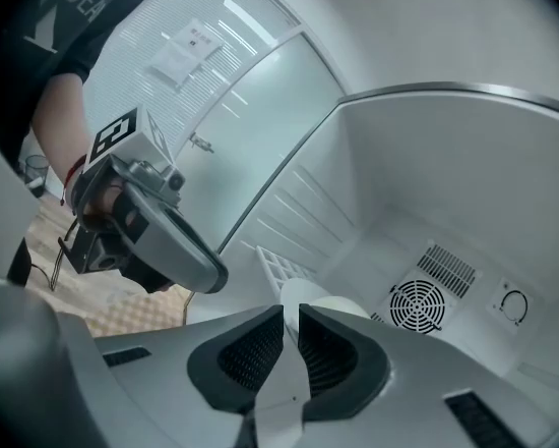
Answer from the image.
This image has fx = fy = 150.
**Question:** Point [309, 206] and point [244, 300]: which is further from the camera? Answer in a sentence.
**Answer:** Point [244, 300] is the more distant one.

**Question:** distance from camera to the round fan vent at [416, 304], in metres? Roughly is fine. Answer in a sentence.
**Answer:** The depth is 0.15 metres.

**Question:** How far is point [174, 305] from where the picture was taken, in metres? Roughly is fine. Tell me briefly.
**Answer:** 0.26 metres or so.

**Question:** what depth is point [200, 183] at
I need it in metres. Roughly is fine. Tell me briefly.
**Answer:** Maybe 1.21 metres.

